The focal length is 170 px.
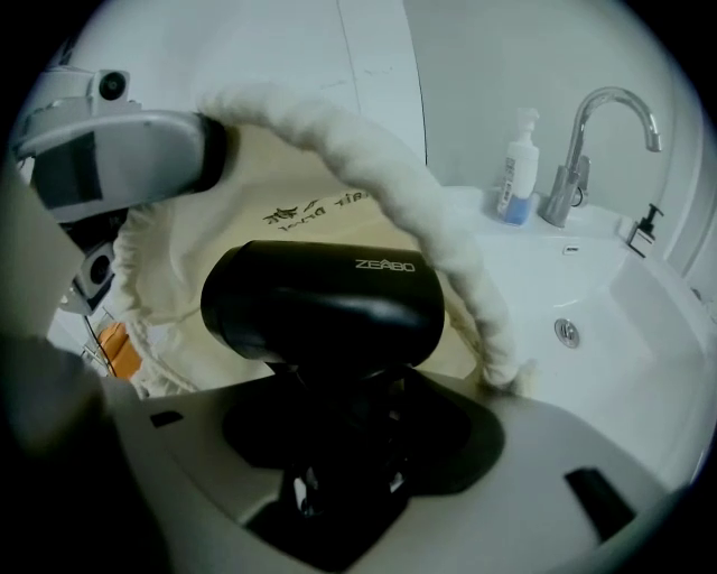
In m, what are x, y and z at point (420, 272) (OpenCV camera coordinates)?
(0.030, -0.007, 0.083)

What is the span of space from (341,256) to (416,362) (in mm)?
66

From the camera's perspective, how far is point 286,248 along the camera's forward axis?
0.085m

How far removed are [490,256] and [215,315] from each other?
0.292 m

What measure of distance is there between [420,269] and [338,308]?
0.046 meters

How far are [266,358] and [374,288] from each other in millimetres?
69

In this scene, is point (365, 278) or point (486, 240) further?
point (486, 240)

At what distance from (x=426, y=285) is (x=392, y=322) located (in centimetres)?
2.5

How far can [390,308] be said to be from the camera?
0.073 meters

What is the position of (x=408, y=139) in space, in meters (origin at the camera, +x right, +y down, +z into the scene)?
(0.074, -0.235, 0.215)

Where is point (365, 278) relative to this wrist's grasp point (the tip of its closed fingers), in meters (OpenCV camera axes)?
(0.009, -0.057, -0.030)

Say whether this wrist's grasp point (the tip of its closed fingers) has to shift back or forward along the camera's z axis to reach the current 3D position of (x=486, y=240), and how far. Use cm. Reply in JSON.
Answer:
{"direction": "forward", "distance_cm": 9.3}

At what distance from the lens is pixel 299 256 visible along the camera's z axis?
81 millimetres

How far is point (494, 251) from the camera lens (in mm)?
200

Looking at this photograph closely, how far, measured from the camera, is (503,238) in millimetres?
196

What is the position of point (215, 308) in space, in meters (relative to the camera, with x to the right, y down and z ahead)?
(-0.076, 0.012, 0.072)

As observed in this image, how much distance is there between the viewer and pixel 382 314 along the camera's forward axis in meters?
0.072

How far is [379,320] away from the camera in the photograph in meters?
0.072

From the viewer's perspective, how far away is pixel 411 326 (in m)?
0.073

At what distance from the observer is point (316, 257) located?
0.081 m
